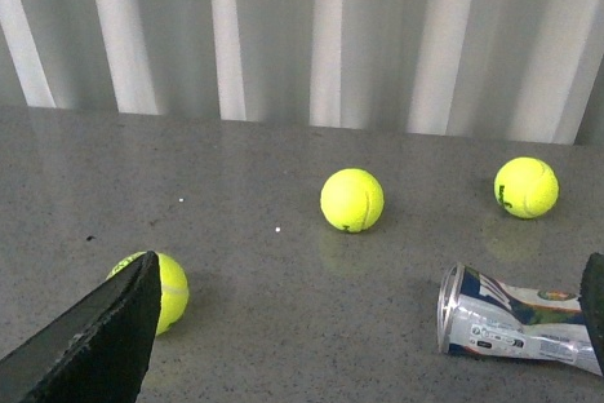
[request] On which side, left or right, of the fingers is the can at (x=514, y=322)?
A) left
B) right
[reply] B
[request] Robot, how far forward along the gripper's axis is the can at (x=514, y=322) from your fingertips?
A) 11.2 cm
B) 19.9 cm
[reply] B
